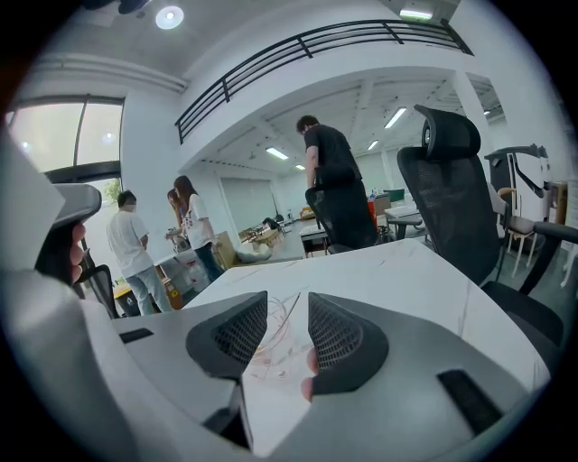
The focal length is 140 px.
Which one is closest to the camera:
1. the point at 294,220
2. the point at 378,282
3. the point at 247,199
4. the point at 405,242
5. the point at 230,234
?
the point at 378,282

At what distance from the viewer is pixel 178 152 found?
208.5 centimetres

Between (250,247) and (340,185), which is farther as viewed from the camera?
(250,247)

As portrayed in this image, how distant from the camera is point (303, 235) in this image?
1.772 m

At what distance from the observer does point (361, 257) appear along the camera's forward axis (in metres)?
0.358

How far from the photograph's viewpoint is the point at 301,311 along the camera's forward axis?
0.805 ft

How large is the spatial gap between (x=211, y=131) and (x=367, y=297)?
266.6cm

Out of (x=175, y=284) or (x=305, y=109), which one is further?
(x=305, y=109)

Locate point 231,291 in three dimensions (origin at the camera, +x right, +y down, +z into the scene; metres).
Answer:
(-0.180, 0.196, 0.382)

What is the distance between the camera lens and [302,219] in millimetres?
6179

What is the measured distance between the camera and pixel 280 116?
2.042 m

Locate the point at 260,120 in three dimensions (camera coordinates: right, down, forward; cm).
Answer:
(-47.7, -176.7, 186.5)

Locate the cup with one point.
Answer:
[269, 354]

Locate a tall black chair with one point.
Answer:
[451, 198]

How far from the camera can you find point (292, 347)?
0.567 feet

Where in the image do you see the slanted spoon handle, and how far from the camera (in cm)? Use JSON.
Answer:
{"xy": [290, 310], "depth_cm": 25.3}

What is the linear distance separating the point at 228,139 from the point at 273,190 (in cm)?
355.1

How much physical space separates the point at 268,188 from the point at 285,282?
575.4cm

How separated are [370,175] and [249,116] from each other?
5.441 m

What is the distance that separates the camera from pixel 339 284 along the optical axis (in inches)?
11.37
